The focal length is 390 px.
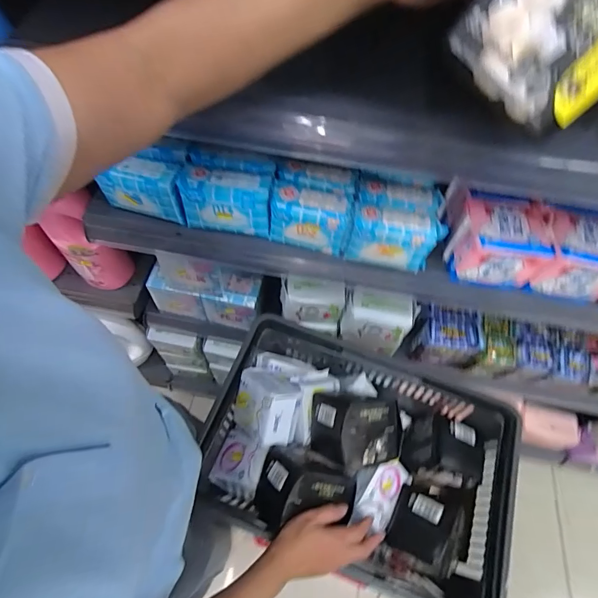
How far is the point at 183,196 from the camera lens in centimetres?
54.3

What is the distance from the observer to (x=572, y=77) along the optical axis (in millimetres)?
261

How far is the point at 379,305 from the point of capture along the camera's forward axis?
71.8 centimetres

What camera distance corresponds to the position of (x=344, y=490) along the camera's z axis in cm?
54.4

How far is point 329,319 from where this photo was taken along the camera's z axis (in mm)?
801

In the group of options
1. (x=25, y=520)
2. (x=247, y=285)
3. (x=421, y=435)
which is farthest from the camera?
(x=247, y=285)

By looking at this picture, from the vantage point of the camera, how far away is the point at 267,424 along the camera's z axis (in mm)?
590

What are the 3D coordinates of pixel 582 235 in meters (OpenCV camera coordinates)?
(0.374, -0.084, 0.514)

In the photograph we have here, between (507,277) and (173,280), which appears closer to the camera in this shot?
(507,277)

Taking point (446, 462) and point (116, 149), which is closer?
point (116, 149)

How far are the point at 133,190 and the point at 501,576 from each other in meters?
0.735

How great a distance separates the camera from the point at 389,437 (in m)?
0.592

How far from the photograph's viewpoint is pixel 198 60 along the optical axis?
0.307 meters

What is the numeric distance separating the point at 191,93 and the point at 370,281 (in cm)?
36.9

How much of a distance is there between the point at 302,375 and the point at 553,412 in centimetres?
81.9

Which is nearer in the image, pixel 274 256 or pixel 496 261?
pixel 496 261

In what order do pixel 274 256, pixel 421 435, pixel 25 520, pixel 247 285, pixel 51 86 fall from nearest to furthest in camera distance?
pixel 25 520 → pixel 51 86 → pixel 274 256 → pixel 421 435 → pixel 247 285

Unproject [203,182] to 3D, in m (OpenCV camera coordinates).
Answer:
(-0.129, -0.157, 0.527)

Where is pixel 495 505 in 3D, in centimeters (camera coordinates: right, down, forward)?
(29.5, 30.9, 58.4)

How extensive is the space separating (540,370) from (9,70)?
0.873 meters

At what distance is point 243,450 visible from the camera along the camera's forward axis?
24.73 inches

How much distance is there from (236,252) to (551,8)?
45.5 cm

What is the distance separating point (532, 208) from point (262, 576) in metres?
0.577
